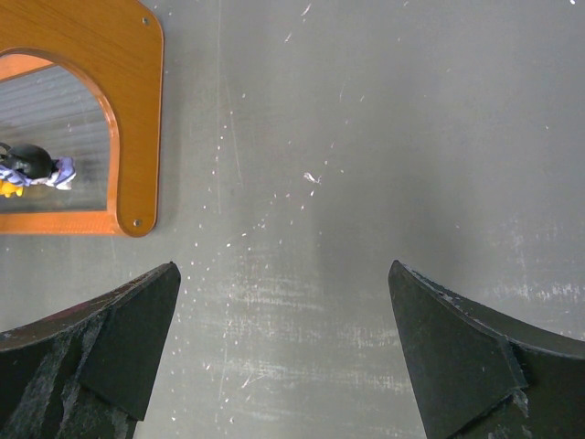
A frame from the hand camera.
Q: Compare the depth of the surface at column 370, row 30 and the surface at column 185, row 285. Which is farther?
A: surface at column 185, row 285
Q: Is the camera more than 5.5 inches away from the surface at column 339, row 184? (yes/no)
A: Yes.
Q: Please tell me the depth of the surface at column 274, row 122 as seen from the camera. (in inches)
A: 10.2
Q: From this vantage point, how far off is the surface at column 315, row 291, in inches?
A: 9.4
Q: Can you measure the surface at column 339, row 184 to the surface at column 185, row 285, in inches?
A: 5.8
